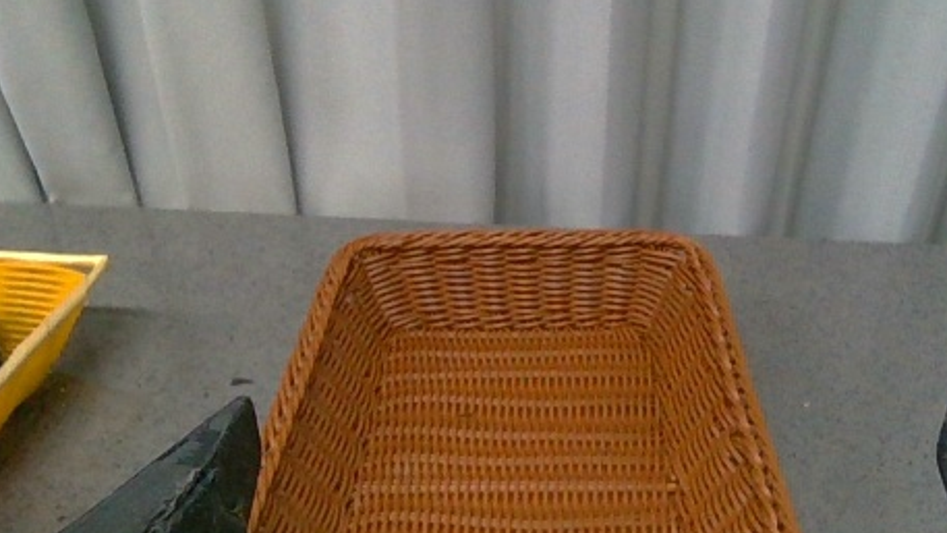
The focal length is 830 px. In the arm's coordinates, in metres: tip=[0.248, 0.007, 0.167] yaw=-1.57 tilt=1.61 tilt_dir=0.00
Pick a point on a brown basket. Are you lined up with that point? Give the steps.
Brown basket: pixel (514, 455)
Where the gripper would land if lowered vertically: below the picture
Error right in the picture ~ -0.016 m
Error up in the picture ~ 0.268 m
Picture right, in the arm's axes = (cos(yaw), sin(yaw)) = (cos(-1.57), sin(-1.57)) = (0.001, -1.000)
Picture up, in the arm's axes = (-sin(yaw), cos(yaw)) = (1.000, 0.001)
Move = error right * picture right + error up * picture up = -0.016 * (0.001, -1.000) + 0.268 * (1.000, 0.001) = (0.268, 0.016) m
Target = tip + move = (0.248, 0.007) + (0.268, 0.016) = (0.516, 0.023) m
Distance to move = sqrt(0.268**2 + 0.016**2) = 0.268 m
Lined up (within 0.02 m)? 0.268 >= 0.02, so no
